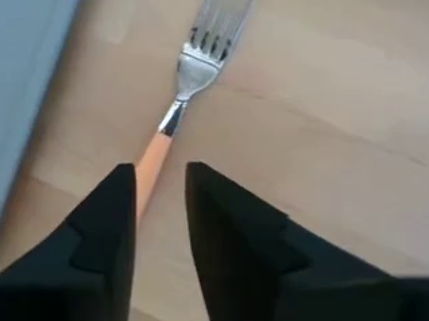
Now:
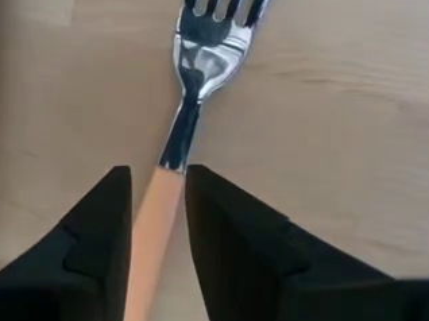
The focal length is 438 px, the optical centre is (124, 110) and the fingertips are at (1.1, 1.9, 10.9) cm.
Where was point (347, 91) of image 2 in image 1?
[277, 105]
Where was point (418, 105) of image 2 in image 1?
[318, 120]
